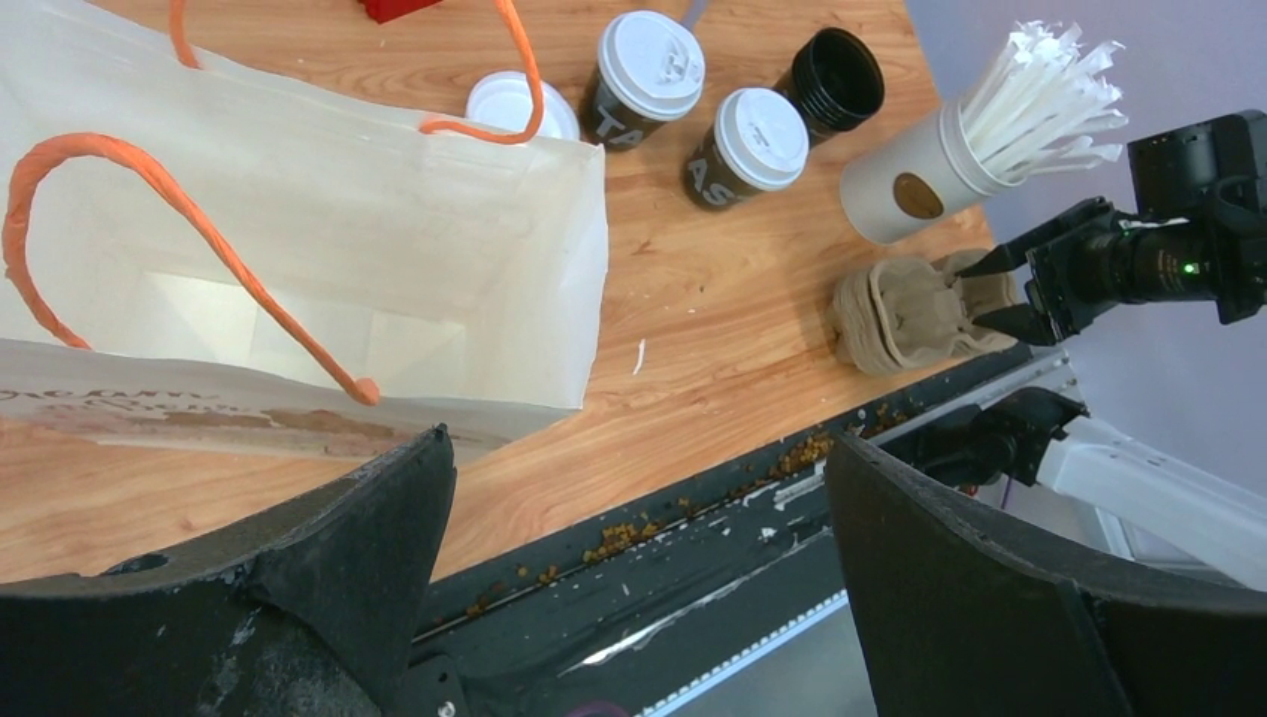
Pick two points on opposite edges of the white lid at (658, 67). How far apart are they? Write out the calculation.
Physical size: about 8.7 cm
Edges: (602, 35), (702, 92)
Size in the image = sqrt((702 - 602)^2 + (92 - 35)^2) = 115 px
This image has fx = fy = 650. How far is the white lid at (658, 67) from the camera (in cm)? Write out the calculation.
Depth = focal length * physical size / size in the image = 650 * 8.7 / 115 = 49.2 cm
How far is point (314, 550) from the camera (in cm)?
8.4
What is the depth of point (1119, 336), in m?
0.786
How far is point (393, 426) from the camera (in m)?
0.284
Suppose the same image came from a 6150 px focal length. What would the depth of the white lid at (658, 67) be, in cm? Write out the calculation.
Depth = focal length * physical size / size in the image = 6150 * 8.7 / 115 = 465.3 cm
